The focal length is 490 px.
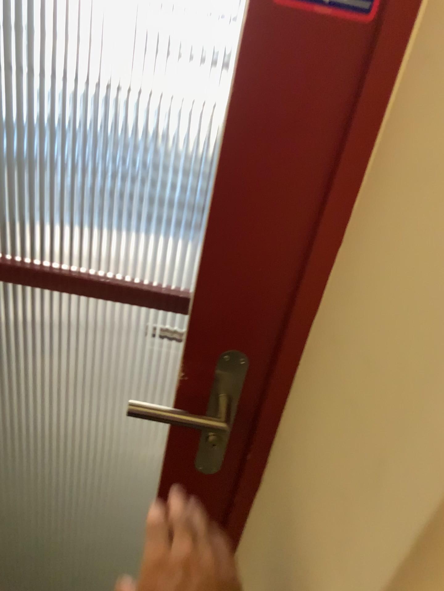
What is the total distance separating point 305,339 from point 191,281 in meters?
0.72

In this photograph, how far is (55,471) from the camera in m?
1.67

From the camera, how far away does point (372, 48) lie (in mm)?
433

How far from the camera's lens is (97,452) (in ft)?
5.77

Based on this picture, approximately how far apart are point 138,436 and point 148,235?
807mm

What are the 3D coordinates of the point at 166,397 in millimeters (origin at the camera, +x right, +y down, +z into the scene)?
(-240, 439, 2086)

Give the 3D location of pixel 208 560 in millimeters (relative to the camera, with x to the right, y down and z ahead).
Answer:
(-25, 446, 818)

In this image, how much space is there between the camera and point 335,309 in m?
0.49

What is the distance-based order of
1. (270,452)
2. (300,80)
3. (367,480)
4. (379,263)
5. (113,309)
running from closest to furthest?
(367,480) < (379,263) < (300,80) < (270,452) < (113,309)

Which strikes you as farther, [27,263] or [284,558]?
[27,263]

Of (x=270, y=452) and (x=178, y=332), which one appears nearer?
(x=270, y=452)

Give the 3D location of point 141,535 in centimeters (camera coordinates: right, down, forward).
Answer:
(-26, 76, 153)

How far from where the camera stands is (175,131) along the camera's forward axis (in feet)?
4.14

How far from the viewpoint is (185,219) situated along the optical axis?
1.31 metres

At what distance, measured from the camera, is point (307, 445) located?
50 cm

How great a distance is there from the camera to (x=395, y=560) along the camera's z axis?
27cm

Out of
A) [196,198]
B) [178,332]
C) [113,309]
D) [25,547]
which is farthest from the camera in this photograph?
[113,309]

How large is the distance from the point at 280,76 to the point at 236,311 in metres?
0.26

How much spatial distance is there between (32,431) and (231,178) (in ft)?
5.22

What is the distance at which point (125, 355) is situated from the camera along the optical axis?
2.23 meters

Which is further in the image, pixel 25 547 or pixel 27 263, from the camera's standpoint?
pixel 25 547

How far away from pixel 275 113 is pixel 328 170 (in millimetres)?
78

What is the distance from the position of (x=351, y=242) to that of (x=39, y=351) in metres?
1.94
